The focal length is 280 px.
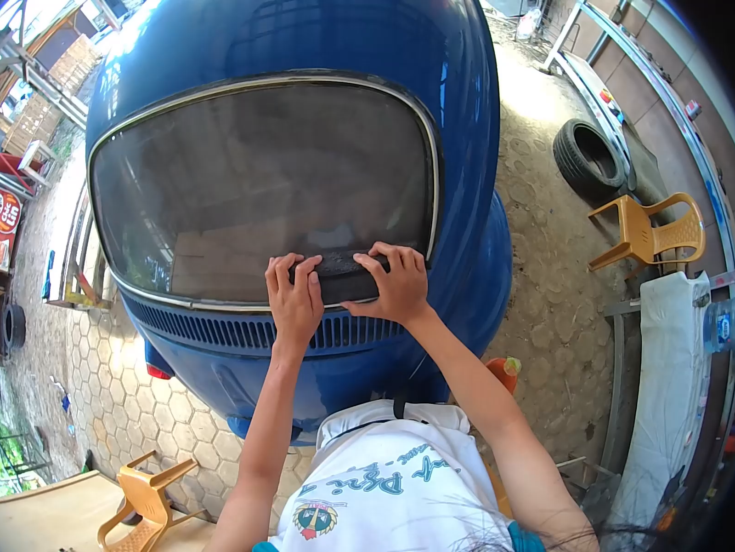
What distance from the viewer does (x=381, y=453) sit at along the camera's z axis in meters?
0.341

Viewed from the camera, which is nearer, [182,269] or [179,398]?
[182,269]

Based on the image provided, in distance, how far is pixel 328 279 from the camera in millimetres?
422

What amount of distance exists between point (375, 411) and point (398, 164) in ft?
1.521

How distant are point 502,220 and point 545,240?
1.030 m

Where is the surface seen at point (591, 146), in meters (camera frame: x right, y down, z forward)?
(1.960, -1.114, 1.655)

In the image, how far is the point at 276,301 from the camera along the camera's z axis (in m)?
0.414

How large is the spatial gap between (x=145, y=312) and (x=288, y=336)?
419 mm

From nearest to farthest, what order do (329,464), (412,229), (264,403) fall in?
1. (329,464)
2. (264,403)
3. (412,229)

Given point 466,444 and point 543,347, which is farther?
point 543,347

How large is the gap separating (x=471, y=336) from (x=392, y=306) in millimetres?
530

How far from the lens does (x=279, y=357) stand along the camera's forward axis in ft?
1.337

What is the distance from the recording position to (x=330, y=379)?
697 millimetres

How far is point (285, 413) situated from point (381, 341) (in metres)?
0.251

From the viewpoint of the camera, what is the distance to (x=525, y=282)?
1480 mm

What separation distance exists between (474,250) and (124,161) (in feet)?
3.101

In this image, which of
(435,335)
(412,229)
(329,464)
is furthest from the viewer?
(412,229)

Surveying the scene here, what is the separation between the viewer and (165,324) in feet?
1.663

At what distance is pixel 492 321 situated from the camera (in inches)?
33.35

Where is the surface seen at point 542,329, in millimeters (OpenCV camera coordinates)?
(1039, 297, 1413)

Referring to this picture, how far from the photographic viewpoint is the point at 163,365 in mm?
838

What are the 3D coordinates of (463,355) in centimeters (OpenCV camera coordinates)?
(15.3, 12.2, 41.5)

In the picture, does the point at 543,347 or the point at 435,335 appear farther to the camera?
the point at 543,347
